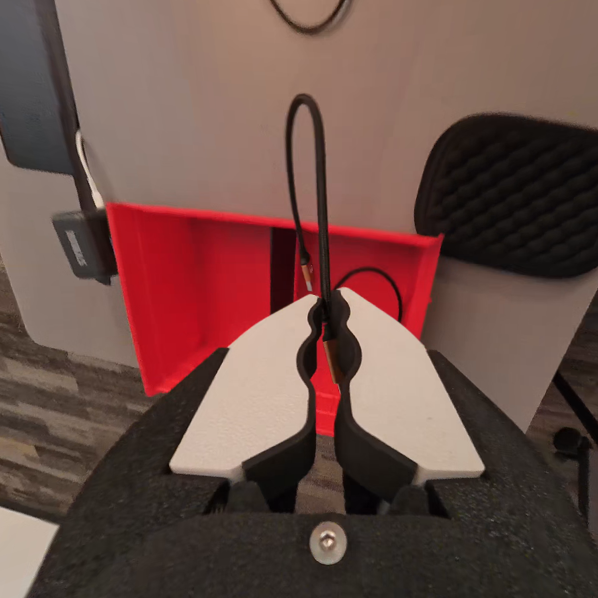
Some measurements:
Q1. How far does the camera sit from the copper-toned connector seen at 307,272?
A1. 33.3 cm.

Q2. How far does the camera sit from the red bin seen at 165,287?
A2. 37.9 cm.

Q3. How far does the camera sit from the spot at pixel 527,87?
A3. 26.2 cm.

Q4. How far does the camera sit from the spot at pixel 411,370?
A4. 8.4 cm.

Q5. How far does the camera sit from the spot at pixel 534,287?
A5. 30.9 cm.

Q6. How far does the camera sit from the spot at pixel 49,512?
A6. 247.1 cm.

